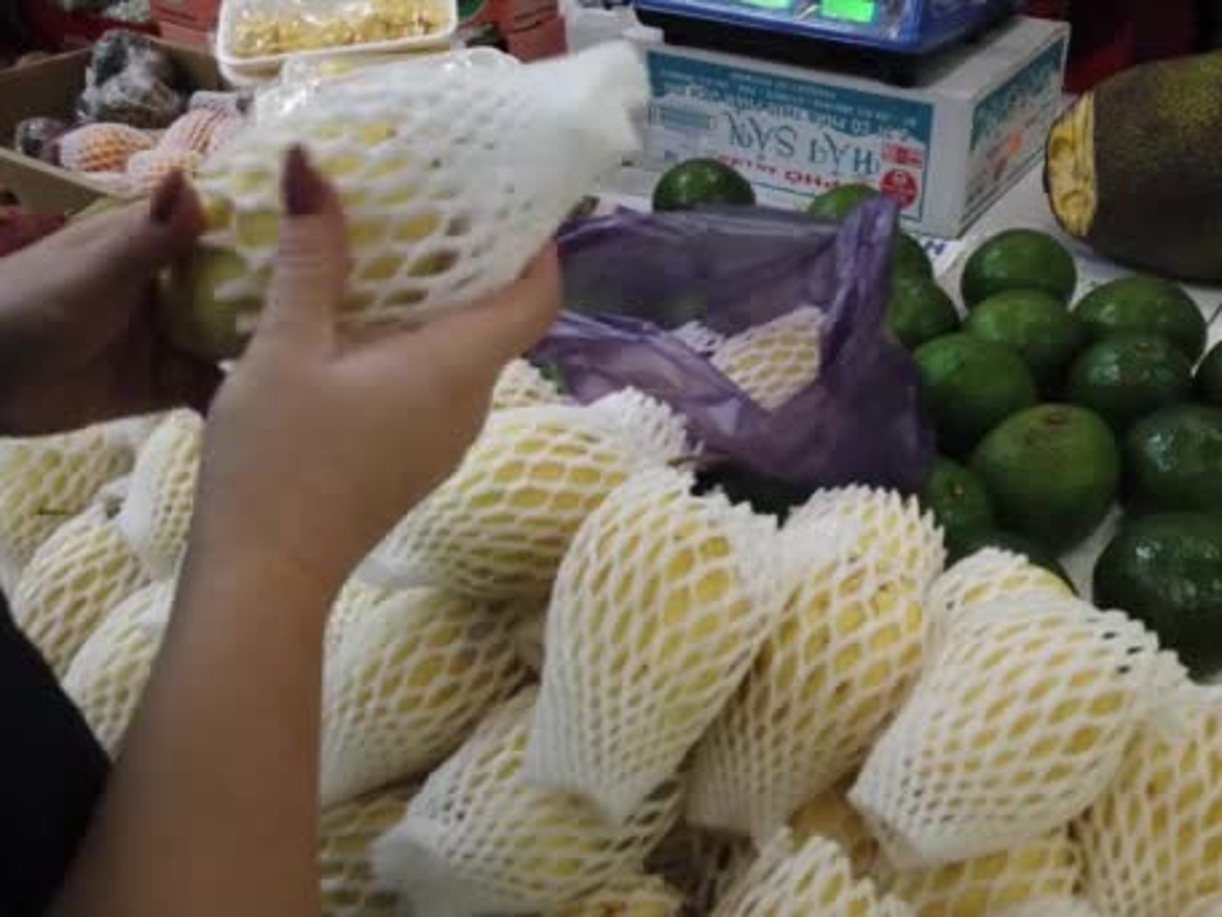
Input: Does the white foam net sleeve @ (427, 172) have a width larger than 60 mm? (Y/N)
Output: Y
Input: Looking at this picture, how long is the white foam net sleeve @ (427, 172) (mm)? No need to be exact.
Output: 177 mm
